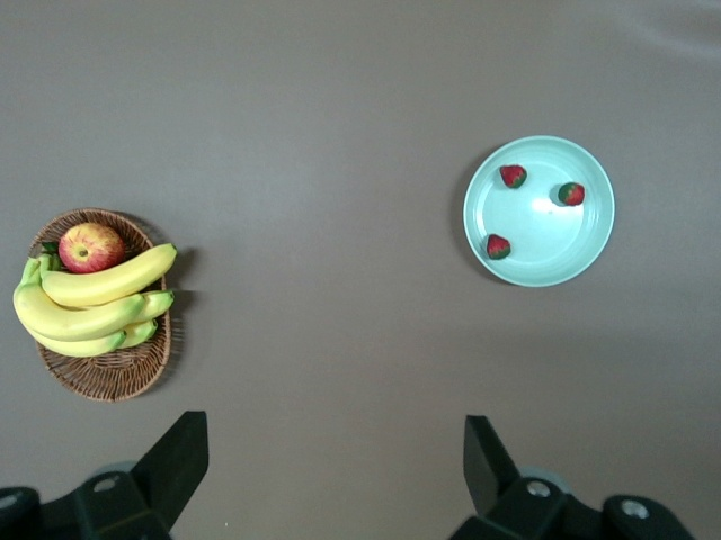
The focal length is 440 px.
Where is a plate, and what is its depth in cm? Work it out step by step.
Position in the image: (557, 239)
Endpoints: (484, 265), (593, 157)
Span in the image = √((593 - 484)² + (265 - 157)²) = 153 px
Real span ≈ 19.8 cm
Depth = focal length × real span / span in the image = 440 × 19.8 / 153 = 56.9 cm
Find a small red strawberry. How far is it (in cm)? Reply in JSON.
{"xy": [514, 174], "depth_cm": 56.5}
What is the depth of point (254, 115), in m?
0.602
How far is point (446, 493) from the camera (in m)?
0.652
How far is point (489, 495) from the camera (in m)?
0.118
